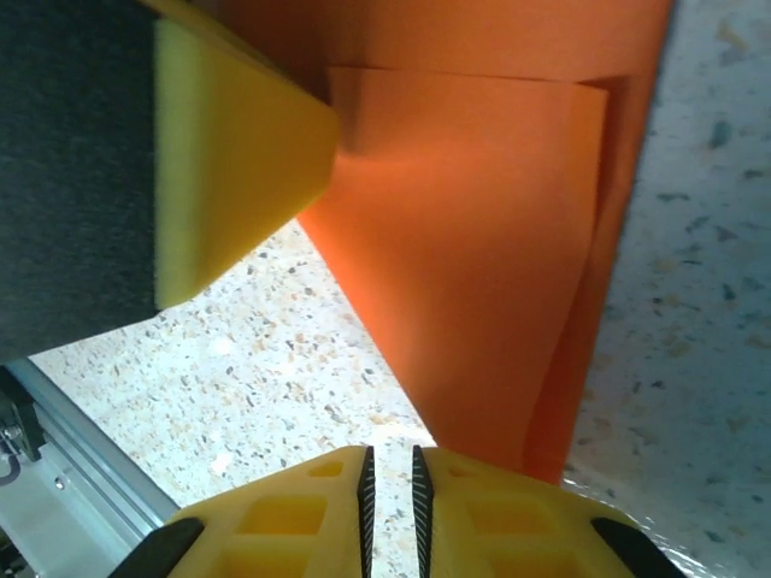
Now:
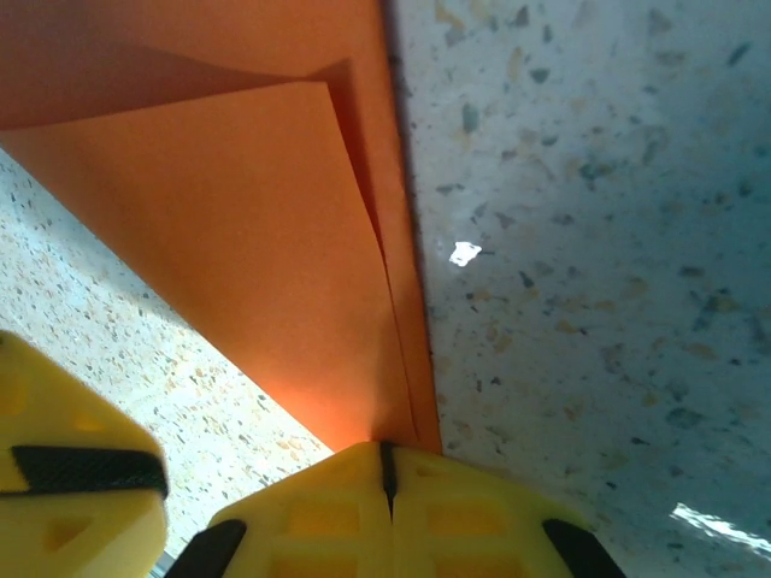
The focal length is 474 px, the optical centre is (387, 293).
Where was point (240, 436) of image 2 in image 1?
[326, 406]
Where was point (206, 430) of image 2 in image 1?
[286, 396]
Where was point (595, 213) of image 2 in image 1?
out of view
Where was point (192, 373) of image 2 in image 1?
[290, 338]
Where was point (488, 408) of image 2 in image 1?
[639, 410]
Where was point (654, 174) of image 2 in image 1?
out of view
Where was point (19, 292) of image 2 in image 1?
hidden
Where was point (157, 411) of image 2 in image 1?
[231, 371]
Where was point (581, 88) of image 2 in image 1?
out of view
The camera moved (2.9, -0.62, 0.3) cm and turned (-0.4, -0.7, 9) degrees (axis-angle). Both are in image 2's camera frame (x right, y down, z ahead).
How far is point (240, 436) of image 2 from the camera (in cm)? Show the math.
Same point in image 1: (326, 406)
Lens distortion: small
Without the rotation = (326, 406) rotated by (0.4, 0.7, -9) degrees = (350, 410)
Disparity in x = 350 - 240 = 110 px
Pixels from centre = 350 - 387 = -37 px
Depth = (focal length * move right - pixels from centre * move ahead) / disparity = (474 * 2.9 - (-37) * 0.3) / 110 = (1374.6 - (-11.1)) / 110 = 1385.7 / 110 = 12.6 cm
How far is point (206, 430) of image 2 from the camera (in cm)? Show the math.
Same point in image 1: (286, 396)
Lens distortion: small
Without the rotation = (286, 396) rotated by (0.4, 0.7, -9) degrees = (309, 406)
Disparity in x = 309 - 206 = 103 px
Pixels from centre = 309 - 387 = -78 px
Depth = (focal length * move right - pixels from centre * move ahead) / disparity = (474 * 2.9 - (-78) * 0.3) / 103 = (1374.6 - (-23.4)) / 103 = 1398 / 103 = 13.6 cm
